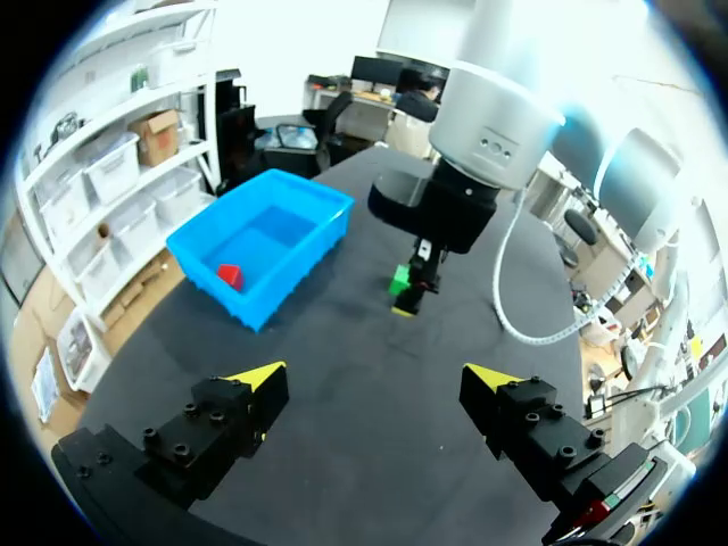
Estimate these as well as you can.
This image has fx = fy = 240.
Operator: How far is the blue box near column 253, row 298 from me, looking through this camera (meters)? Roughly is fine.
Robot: 0.21
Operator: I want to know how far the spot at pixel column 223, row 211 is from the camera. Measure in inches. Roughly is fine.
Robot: 12
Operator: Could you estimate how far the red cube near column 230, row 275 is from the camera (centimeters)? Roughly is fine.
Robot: 25
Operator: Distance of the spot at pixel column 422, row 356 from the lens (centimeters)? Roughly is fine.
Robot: 28
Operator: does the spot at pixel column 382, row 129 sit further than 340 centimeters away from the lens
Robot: no
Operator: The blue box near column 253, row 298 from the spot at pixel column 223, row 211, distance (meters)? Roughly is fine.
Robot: 0.18
